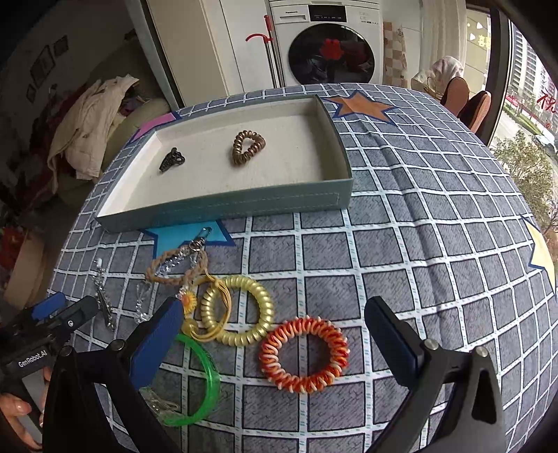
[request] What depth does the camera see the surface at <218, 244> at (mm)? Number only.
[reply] 189
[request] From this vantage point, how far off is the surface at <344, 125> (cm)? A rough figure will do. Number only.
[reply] 27
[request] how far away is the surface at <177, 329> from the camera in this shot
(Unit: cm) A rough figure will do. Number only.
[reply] 9
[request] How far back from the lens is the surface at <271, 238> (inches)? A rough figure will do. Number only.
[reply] 7
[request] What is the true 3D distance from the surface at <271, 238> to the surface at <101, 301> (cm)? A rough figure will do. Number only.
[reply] 20
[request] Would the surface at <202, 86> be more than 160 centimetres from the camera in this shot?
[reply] no
